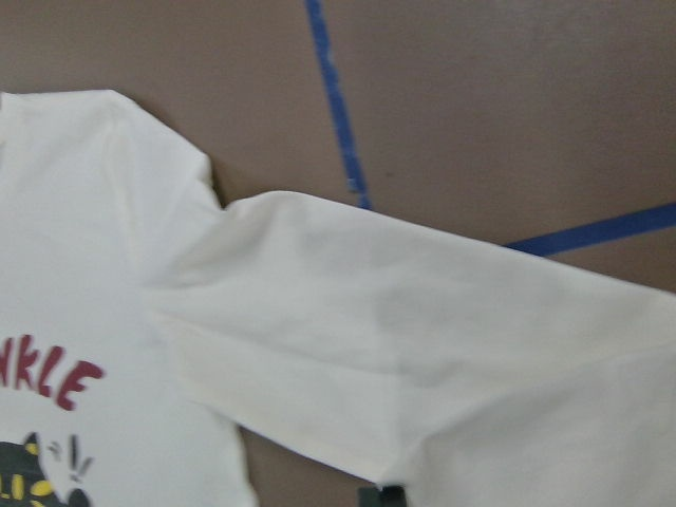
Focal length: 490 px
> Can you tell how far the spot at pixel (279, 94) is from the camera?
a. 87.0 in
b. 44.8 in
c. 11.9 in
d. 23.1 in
c. 11.9 in
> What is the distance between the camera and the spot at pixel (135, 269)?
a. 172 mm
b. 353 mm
b. 353 mm
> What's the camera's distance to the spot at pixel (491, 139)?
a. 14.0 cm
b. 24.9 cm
b. 24.9 cm
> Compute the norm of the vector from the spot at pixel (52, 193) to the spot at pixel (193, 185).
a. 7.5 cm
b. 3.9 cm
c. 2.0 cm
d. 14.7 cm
d. 14.7 cm
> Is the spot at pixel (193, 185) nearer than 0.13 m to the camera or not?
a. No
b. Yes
a. No
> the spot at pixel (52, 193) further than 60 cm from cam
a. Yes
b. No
b. No
